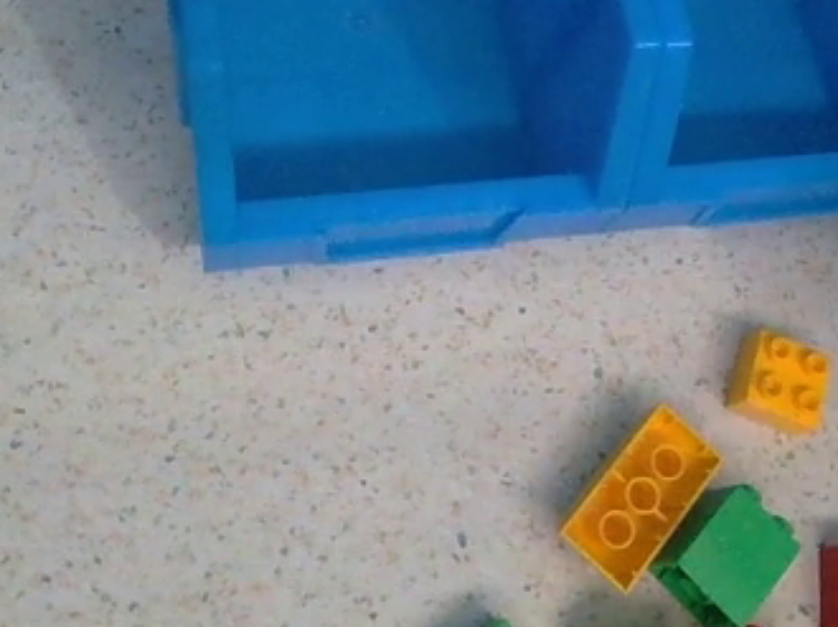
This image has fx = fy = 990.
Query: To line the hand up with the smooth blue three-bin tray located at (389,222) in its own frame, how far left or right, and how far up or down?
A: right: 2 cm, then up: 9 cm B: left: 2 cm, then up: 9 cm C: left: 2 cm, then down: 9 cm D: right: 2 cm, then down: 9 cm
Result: C
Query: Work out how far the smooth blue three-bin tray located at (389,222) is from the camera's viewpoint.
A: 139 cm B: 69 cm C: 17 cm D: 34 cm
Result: D
